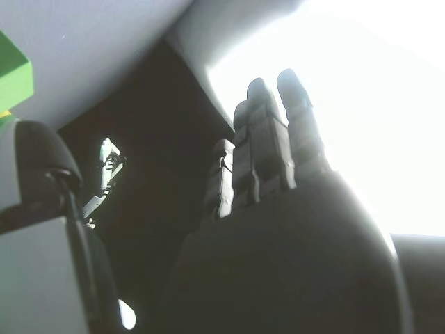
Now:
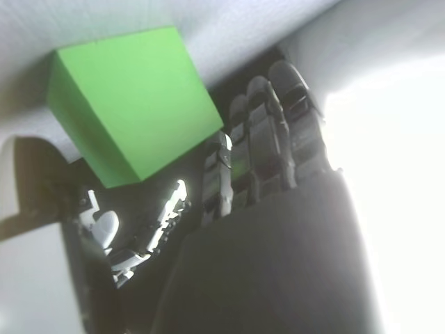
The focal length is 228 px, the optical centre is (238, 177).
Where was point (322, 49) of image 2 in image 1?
[194, 35]
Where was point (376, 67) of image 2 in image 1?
[225, 40]
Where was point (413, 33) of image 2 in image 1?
[234, 17]
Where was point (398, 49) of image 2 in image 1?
[231, 27]
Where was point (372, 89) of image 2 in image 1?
[228, 54]
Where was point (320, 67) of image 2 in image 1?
[197, 46]
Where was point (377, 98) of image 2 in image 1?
[233, 59]
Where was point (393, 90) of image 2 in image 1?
[238, 52]
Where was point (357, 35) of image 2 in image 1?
[209, 22]
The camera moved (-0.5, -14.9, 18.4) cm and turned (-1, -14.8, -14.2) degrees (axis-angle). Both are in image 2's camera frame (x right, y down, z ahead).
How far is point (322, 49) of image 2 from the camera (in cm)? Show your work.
Match in image 1: (194, 35)
Lens distortion: small
Corrected for the turn = (194, 35) rotated by (1, 14.8, 14.2) degrees = (290, 30)
Shift in x = 290 - 322 = -32 px
Pixels from centre = 290 - 238 = 52 px
Depth = (focal length × move right - pixels from centre × move ahead) / shift = (228 × (-0.5) - 52 × 18.4) / (-32) = (-114 - 956.8) / (-32) = -1070.8 / (-32) = 33.5 cm
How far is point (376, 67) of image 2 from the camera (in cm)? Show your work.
Match in image 1: (225, 40)
Lens distortion: small
Corrected for the turn = (225, 40) rotated by (1, 14.8, 14.2) degrees = (321, 38)
Shift in x = 321 - 376 = -55 px
Pixels from centre = 321 - 238 = 83 px
Depth = (focal length × move right - pixels from centre × move ahead) / shift = (228 × (-0.5) - 83 × 18.4) / (-55) = (-114 - 1527.2) / (-55) = -1641.2 / (-55) = 29.8 cm
